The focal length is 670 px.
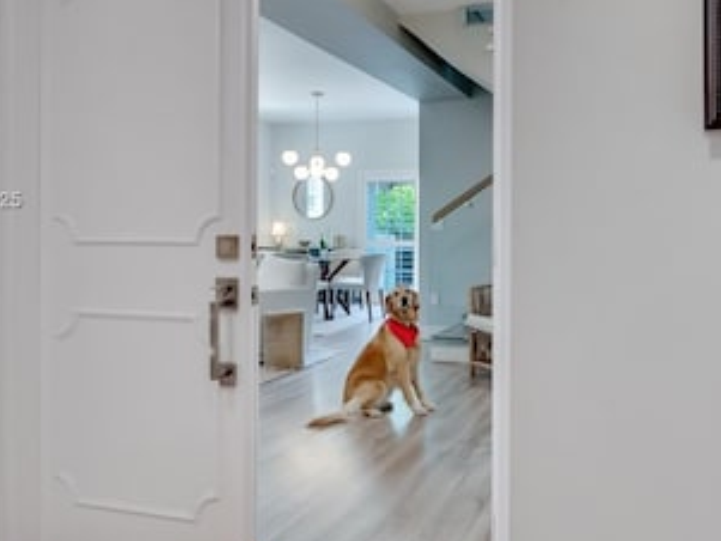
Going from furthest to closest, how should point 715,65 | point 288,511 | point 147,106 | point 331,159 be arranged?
point 331,159 → point 288,511 → point 147,106 → point 715,65

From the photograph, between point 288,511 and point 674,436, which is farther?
point 288,511

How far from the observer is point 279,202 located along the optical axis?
11.5m

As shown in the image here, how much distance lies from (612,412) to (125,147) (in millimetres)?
1690

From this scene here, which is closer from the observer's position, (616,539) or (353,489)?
(616,539)

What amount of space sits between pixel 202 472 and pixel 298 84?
21.2 feet

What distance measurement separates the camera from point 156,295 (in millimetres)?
2295

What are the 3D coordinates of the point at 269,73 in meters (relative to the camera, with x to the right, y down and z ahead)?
(-0.94, -2.17, 7.45)

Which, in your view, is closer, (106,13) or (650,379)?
(650,379)

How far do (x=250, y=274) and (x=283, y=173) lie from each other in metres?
9.37

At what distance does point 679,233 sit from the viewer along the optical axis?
4.57 feet

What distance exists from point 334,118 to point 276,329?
573 cm

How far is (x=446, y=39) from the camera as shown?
18.1ft

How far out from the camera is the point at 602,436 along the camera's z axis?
1.51 m

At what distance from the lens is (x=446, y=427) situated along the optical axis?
13.1 ft

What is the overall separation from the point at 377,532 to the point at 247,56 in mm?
1807

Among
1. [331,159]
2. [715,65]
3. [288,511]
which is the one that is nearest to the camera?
[715,65]

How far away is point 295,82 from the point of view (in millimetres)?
7938

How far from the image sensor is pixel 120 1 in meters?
2.26

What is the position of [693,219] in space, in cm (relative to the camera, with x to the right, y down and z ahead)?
(74, -11, 138)

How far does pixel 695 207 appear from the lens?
4.51ft

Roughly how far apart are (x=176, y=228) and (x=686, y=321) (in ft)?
5.06

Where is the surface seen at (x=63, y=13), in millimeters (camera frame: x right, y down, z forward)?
(-951, -858, 2354)
